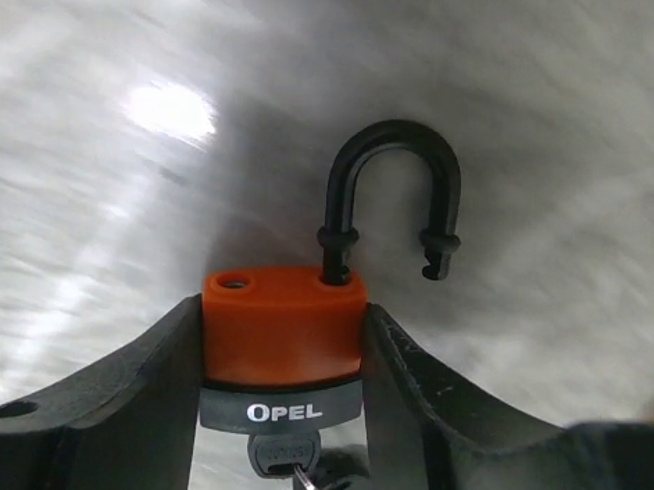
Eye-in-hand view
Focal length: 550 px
Q: Which one is deeper in the image, the point at (646, 31) or the point at (39, 396)?
A: point at (646, 31)
Q: How far apart, point to point, are the point at (646, 31) and the point at (39, 396)? Give it in centimetres. A rough figure will do.
A: 14
Q: What is the depth value of the point at (170, 487)? Give it in centimetres. A rough figure will do.
A: 10
Q: Along the viewing direction, how far away is the point at (86, 204)? Give it in centimetres. A rough figure will do.
A: 14
Q: For this image, determine the depth of the point at (608, 369). Give it in centimetres. A rough figure will do.
A: 17
Q: depth from camera for the point at (236, 82)
Give it in centimetres. A rough figure will do.
A: 13
Q: What's the camera depth reading for the point at (624, 296)? Give it in centimetres. A rough figure will do.
A: 15
Q: How far does the point at (608, 369) sit from the point at (236, 82)? Give it in centimetres. A rough figure will do.
A: 14
